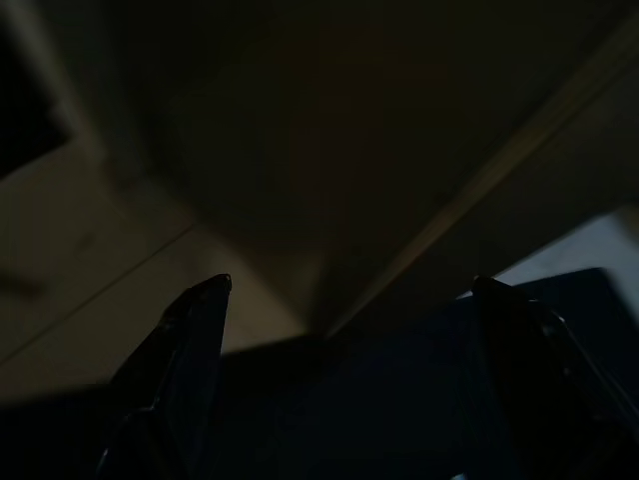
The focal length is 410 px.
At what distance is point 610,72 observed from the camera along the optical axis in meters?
0.195

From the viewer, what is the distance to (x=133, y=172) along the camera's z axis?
2.863 ft

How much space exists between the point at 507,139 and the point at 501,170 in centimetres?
2.4

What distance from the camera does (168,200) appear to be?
0.894 meters

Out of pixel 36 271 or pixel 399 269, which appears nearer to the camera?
pixel 399 269

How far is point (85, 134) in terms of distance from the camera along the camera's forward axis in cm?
81.1

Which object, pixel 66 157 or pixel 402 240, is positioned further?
pixel 66 157

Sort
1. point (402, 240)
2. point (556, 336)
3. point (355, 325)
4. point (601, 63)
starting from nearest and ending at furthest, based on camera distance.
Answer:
point (556, 336), point (601, 63), point (402, 240), point (355, 325)

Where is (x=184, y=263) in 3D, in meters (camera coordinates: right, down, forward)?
(-0.292, 0.054, 0.851)

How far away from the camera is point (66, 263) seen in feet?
2.707

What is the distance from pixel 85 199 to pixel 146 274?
0.218 metres

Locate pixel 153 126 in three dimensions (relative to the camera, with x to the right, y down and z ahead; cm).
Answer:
(-33.1, -21.9, 78.7)

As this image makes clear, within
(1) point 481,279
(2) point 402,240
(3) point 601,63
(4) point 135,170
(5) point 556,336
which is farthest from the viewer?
(4) point 135,170

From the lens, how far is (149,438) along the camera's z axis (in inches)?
2.58

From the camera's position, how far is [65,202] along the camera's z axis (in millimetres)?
856

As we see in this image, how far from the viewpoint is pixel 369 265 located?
459mm

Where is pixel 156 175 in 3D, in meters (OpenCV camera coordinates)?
(-0.374, -0.141, 0.906)

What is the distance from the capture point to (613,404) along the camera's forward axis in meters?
0.064

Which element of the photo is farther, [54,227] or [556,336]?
[54,227]

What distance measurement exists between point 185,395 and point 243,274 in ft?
2.633

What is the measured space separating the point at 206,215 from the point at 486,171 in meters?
0.691

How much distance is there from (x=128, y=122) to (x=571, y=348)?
87.2 cm

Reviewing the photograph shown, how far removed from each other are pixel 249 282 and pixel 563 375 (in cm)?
81.8
